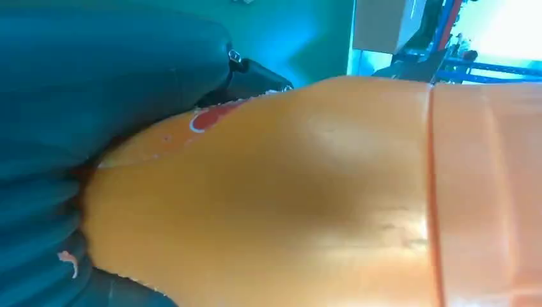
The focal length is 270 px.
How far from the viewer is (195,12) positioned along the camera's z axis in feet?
1.044

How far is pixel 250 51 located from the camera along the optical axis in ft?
1.376

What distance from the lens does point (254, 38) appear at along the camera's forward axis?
0.416 meters
